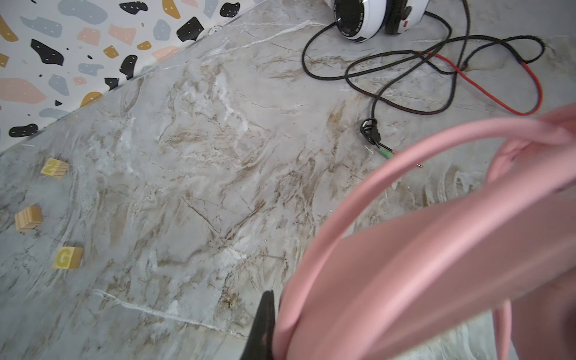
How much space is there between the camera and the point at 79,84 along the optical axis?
413mm

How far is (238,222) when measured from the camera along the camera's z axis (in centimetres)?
30.7

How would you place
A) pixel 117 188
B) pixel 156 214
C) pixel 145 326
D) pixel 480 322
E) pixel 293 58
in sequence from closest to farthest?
pixel 480 322
pixel 145 326
pixel 156 214
pixel 117 188
pixel 293 58

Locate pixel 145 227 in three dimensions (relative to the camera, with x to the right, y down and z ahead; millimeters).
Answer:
(-222, 57, 322)

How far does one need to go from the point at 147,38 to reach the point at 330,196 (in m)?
0.48

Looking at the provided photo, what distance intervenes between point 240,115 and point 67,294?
0.38 meters

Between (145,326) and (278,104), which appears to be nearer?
(145,326)

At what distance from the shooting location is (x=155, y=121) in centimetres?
38.4

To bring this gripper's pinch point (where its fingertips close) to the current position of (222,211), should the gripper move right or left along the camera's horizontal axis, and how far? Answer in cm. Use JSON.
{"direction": "left", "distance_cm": 9.6}

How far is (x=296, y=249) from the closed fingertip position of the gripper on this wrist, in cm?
19.4

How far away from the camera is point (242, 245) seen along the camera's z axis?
0.30 metres

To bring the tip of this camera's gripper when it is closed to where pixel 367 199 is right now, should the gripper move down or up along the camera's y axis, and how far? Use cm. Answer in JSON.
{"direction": "up", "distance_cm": 4.8}

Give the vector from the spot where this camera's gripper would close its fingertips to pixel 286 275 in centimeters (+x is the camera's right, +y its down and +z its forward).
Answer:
(0.3, 5.9, 18.3)

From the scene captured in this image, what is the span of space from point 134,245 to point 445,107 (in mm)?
530

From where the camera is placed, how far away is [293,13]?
16.77 inches

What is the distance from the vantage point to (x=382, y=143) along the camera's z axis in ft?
1.04

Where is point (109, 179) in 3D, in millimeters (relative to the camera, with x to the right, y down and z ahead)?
(-309, -16, 357)

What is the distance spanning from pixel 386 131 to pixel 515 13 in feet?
1.05

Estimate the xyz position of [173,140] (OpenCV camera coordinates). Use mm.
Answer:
(-200, -83, 365)

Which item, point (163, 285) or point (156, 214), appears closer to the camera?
point (163, 285)

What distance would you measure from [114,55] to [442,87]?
2.024 ft

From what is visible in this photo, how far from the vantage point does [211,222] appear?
31.2cm

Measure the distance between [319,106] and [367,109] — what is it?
0.261ft

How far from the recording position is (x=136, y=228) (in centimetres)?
32.4

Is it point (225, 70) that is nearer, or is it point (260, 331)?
point (260, 331)

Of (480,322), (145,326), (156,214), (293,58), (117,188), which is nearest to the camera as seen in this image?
(480,322)

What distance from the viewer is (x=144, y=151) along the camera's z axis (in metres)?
0.37
